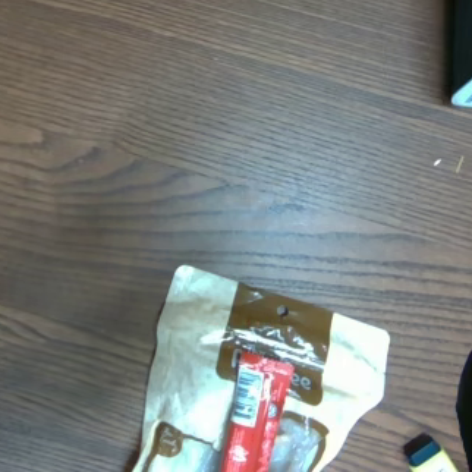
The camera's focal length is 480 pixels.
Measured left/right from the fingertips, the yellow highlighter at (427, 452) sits 15.8 cm right.
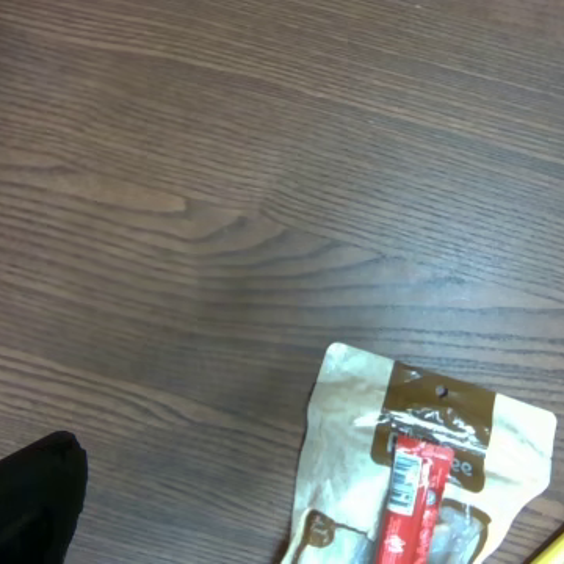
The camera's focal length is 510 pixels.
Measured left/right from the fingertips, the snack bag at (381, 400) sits 1.9 cm right.
